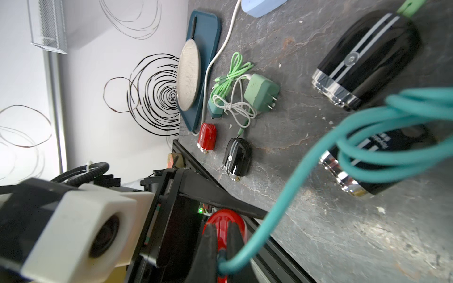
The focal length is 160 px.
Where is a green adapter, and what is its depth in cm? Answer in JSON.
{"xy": [262, 91], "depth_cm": 23.3}
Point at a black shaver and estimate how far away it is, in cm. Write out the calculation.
Location: (378, 45)
Edges: (343, 35), (390, 80)
Apparent span = √((390 - 343)² + (80 - 35)²) = 65 px
True span ≈ 5.3 cm
Distance = focal length · true span / apparent span = 160 · 5.3 / 65 = 13.0 cm
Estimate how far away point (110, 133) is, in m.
0.606
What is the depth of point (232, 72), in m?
0.302
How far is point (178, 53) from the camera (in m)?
0.656
